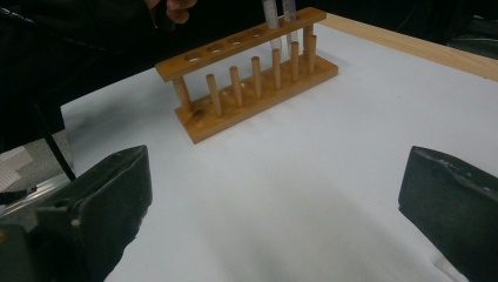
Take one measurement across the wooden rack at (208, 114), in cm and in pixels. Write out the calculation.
Real size: about 20.3 cm
Edge pixels: (181, 101), (316, 40)
Size in the image = sqrt((316 - 181)^2 + (101 - 40)^2) = 148 px
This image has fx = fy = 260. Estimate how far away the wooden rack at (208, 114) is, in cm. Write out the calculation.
Distance = focal length * real size / size in the image = 260 * 20.3 / 148 = 35.7 cm
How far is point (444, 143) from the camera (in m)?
0.271
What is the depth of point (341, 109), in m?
0.332
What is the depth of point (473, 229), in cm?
6.5
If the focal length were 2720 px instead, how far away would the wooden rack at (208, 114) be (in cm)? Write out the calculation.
Distance = focal length * real size / size in the image = 2720 * 20.3 / 148 = 373.1 cm
